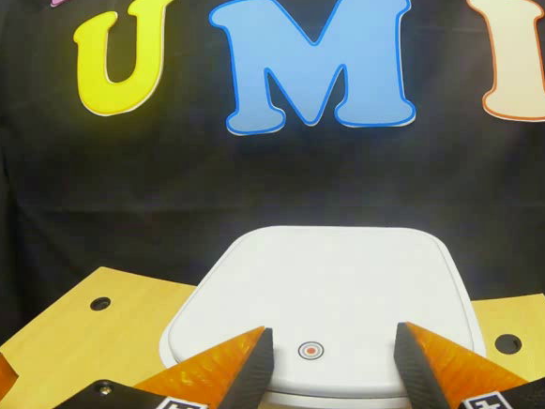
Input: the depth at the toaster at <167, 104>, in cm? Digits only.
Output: Can't see any toaster
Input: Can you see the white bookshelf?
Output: No
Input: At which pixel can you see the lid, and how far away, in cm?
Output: <340, 283>, 20.9 cm
